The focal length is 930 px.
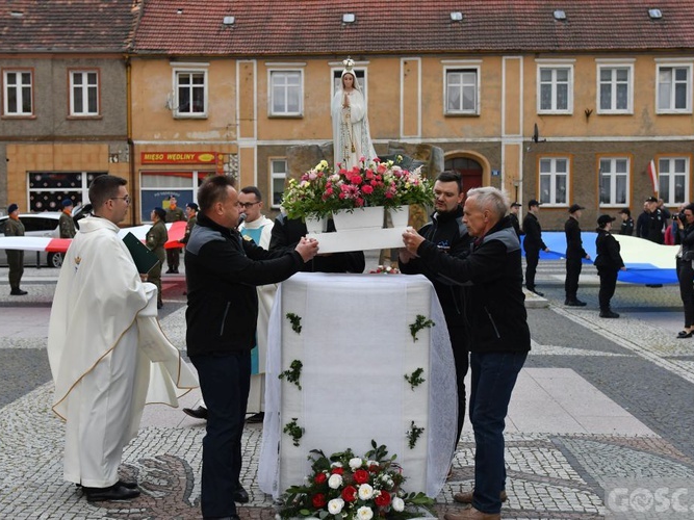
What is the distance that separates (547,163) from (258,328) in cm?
2959

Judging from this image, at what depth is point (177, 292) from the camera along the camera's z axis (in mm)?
19494

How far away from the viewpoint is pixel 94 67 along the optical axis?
35952mm

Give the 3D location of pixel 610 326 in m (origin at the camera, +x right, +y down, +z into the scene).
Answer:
(4.03, 1.01, 14.28)

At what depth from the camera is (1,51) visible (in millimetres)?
35697

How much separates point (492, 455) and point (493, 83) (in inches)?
1238

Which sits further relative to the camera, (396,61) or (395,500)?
(396,61)

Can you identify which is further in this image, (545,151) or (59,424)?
(545,151)

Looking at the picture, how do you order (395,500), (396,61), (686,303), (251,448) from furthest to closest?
(396,61) > (686,303) > (251,448) > (395,500)

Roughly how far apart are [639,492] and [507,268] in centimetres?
177

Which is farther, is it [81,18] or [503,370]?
[81,18]

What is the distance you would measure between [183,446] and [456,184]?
2825mm

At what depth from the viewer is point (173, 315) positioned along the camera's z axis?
15464mm

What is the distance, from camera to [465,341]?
6072 millimetres

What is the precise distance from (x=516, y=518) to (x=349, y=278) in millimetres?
1684

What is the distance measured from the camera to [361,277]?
17.9ft

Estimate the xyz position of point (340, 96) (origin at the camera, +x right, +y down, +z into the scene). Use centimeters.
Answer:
(-9, -246, 1398)

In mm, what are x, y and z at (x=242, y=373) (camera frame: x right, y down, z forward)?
(-591, 647, 5292)

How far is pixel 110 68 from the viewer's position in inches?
1413

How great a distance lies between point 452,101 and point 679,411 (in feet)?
93.3

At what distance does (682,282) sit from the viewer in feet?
42.7

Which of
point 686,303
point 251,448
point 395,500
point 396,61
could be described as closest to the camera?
point 395,500

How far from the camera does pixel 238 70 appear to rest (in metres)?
36.0
